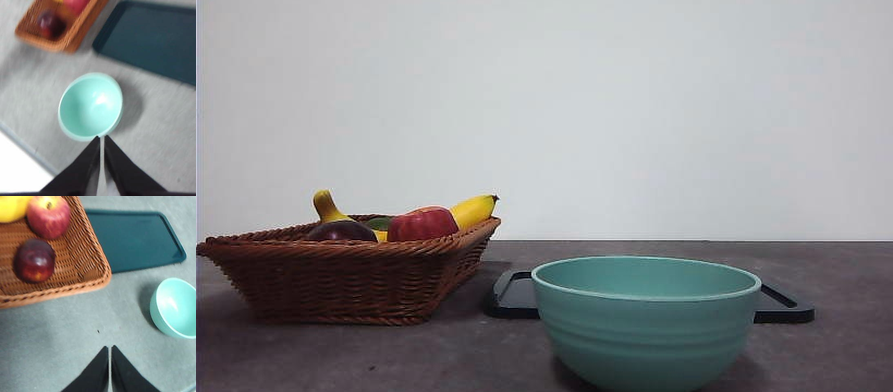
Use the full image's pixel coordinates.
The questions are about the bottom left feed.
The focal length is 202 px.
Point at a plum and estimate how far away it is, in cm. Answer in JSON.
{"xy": [33, 260], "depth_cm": 28.1}
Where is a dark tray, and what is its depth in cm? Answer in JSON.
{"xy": [136, 238], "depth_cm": 48.2}
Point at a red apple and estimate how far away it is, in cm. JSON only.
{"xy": [48, 216], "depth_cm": 31.5}
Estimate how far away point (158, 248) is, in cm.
50.0
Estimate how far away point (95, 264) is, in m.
0.343
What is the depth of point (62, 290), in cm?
28.2
